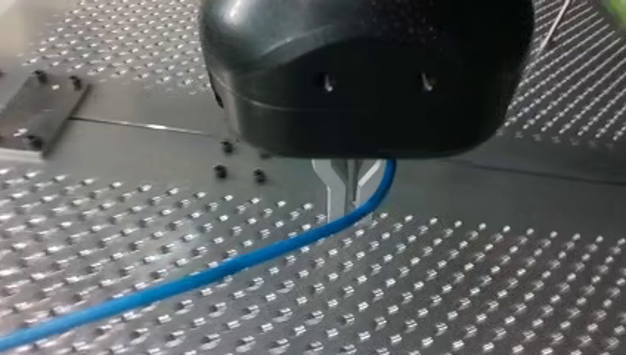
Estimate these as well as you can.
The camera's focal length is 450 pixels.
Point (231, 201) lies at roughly 13.1 inches from the camera.
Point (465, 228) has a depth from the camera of 13.8 inches.
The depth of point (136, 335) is 10.1 inches.
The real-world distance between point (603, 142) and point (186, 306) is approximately 17.0 inches.
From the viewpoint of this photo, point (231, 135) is 15.1 inches away.
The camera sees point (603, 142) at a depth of 18.1 inches.
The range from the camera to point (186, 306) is 10.7 inches.
